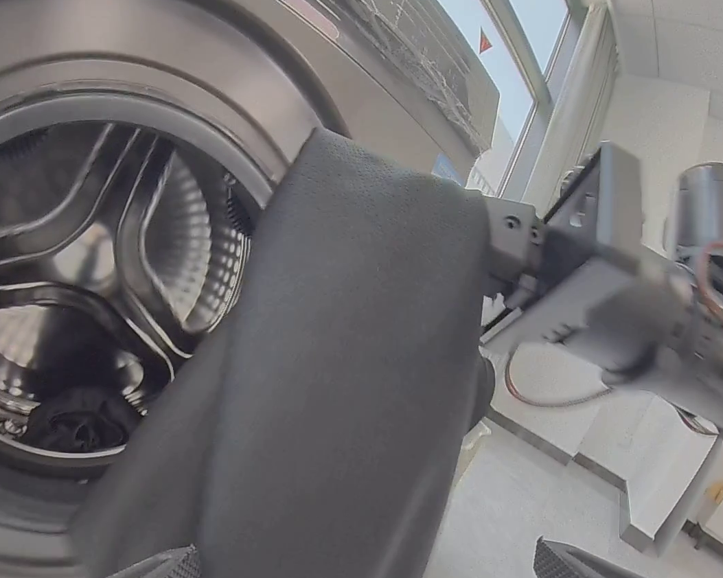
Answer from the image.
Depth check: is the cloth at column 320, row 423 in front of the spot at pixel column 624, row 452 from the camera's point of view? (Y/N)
Y
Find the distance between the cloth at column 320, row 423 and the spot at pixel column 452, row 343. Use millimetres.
Straight line: 53 millimetres.
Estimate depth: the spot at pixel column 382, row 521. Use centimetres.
The depth is 10.3 centimetres.
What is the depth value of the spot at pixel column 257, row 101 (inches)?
Roughly 9.1 inches.
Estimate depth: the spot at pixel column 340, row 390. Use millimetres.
About 110 millimetres from the camera.
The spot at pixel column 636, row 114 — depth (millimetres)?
Roughly 2148 millimetres from the viewpoint.
